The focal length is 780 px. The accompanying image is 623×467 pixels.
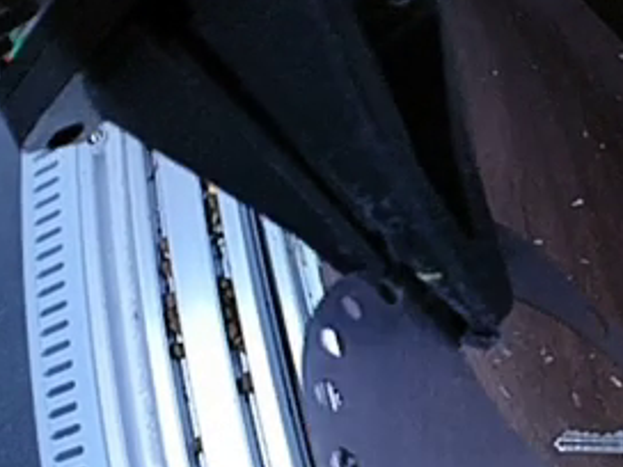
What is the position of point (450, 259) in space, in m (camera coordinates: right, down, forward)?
(0.022, 0.004, 0.125)

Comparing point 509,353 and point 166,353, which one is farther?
point 166,353

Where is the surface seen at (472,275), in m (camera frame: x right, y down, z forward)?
(0.027, 0.007, 0.128)

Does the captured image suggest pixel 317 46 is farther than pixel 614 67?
No

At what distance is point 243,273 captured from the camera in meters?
0.359

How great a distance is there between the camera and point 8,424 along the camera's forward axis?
368 millimetres

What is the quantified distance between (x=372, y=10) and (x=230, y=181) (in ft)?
0.135

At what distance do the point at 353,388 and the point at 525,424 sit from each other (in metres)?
0.196

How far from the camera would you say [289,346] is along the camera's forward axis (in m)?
0.336

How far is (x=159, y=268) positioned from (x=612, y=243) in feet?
0.691

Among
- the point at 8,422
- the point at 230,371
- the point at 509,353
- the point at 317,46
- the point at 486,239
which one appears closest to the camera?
the point at 317,46

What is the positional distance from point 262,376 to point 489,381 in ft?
0.322

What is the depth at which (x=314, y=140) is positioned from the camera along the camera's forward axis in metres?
0.118

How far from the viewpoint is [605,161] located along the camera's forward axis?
0.323m

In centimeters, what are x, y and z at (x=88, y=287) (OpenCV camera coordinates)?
(-11.3, 2.5, 38.5)

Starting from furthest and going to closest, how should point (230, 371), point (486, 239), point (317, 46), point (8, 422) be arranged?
point (8, 422), point (230, 371), point (486, 239), point (317, 46)

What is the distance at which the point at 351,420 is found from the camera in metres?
0.112

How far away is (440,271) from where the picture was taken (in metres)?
0.125

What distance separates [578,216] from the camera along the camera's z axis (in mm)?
317

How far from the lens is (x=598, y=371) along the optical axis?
0.286 m

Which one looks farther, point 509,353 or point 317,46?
point 509,353

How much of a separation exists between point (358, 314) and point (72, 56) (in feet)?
0.210

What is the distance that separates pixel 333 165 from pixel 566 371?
20.7 cm
